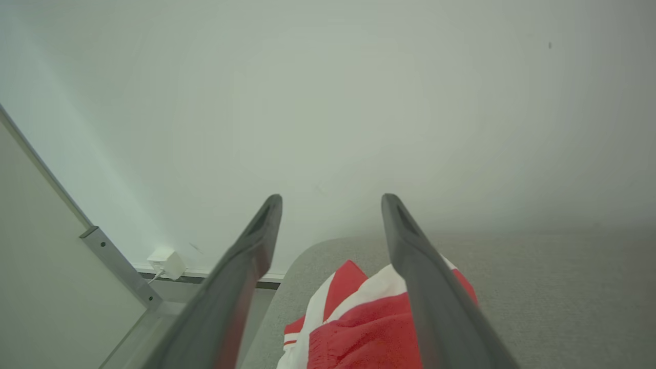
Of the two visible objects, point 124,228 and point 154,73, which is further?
point 124,228

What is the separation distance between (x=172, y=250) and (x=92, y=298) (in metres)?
0.22

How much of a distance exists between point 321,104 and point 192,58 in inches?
10.50

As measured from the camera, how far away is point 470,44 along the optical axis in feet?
1.21

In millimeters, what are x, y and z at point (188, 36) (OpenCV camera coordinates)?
(-264, -299, 448)

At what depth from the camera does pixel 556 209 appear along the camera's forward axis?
45.6 centimetres

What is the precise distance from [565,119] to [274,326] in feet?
1.82

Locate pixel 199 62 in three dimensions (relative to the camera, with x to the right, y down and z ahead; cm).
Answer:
(-25.1, -25.9, 46.6)

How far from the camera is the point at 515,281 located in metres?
0.32

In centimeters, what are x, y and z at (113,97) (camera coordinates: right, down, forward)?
(-49.3, -22.5, 53.9)

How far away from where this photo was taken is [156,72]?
493 mm

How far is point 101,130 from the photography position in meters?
0.59

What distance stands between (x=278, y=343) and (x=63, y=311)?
62.0cm

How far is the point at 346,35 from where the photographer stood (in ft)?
1.31

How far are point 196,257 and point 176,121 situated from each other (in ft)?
1.37

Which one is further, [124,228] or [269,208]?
[124,228]

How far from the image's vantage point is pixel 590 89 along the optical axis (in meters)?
0.36

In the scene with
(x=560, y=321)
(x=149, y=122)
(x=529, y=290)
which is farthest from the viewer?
(x=149, y=122)

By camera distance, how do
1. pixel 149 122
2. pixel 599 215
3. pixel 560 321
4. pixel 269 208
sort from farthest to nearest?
pixel 149 122 > pixel 599 215 > pixel 560 321 > pixel 269 208

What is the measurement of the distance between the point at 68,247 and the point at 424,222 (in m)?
0.84

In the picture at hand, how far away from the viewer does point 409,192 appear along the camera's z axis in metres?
0.50

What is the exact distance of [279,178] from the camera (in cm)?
55.0

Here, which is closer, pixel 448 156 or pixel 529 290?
pixel 529 290
